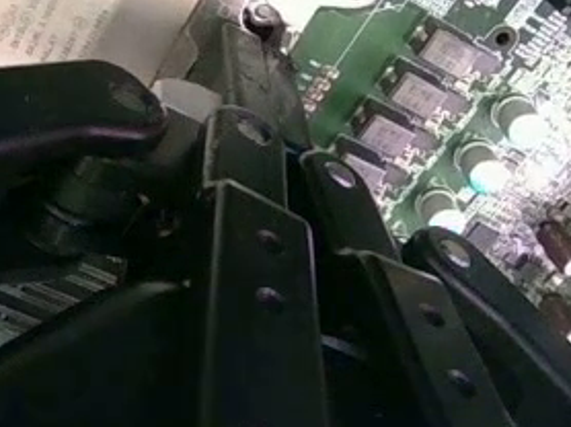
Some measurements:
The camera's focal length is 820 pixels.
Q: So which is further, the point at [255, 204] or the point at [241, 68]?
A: The point at [241, 68].
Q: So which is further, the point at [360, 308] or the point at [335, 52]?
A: The point at [335, 52].
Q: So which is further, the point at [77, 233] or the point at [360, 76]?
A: The point at [360, 76].
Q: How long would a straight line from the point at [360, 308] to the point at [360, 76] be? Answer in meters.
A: 0.078 m.
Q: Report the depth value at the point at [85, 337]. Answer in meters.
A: 0.078 m.
